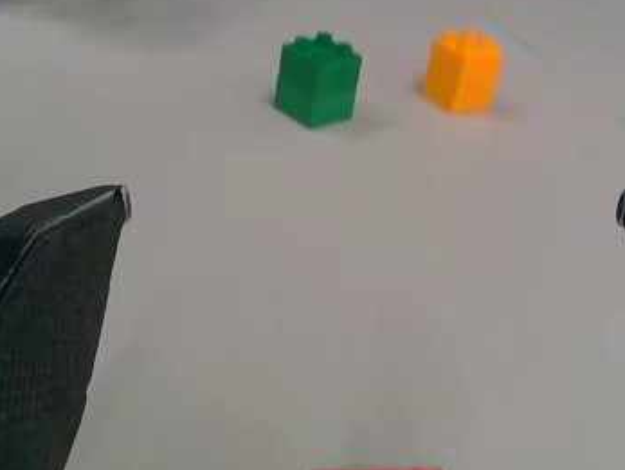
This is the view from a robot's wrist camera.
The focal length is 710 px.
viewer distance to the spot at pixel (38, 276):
7.4 centimeters.
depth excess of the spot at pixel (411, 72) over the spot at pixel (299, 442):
25.1 centimeters.
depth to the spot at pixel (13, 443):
6.9 centimeters.
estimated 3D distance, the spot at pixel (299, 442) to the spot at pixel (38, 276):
15.4 centimeters.
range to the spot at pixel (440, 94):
42.4 centimeters.
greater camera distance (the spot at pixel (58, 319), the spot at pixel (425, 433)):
The spot at pixel (425, 433).
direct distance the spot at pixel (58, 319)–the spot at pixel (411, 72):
41.5 centimeters.
